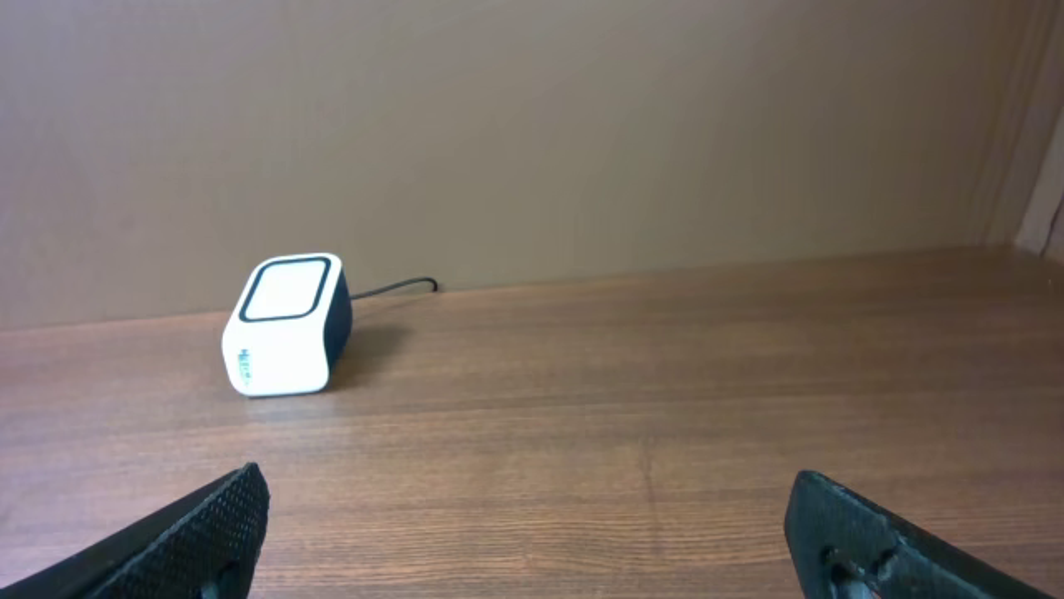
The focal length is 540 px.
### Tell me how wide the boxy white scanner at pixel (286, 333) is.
Probably around 10.9 cm.

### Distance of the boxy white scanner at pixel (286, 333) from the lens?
Approximately 45.4 cm.

